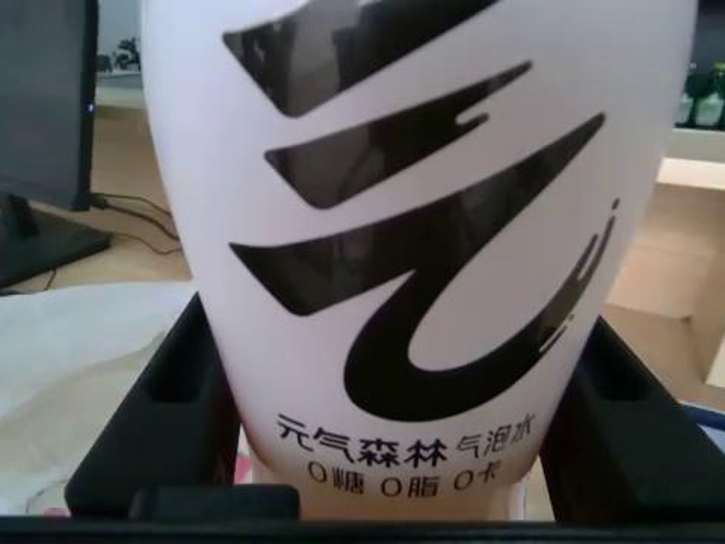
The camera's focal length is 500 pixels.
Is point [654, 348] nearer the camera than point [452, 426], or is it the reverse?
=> point [452, 426]
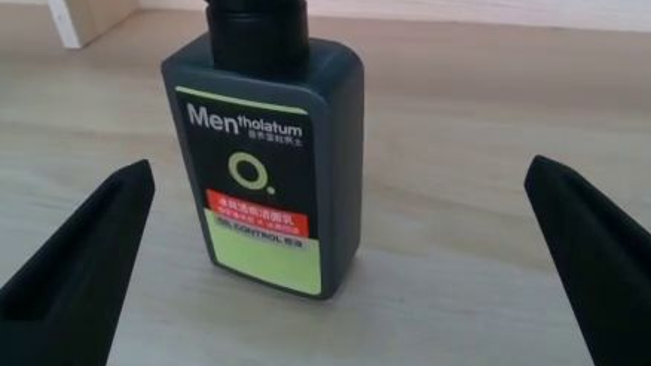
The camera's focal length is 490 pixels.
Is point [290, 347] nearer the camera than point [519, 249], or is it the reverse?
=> point [290, 347]
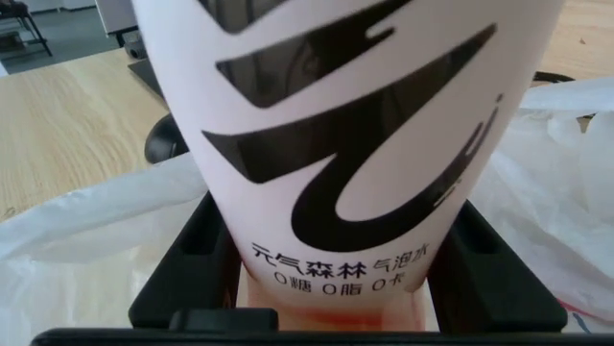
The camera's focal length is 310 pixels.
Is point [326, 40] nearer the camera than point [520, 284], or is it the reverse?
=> point [326, 40]
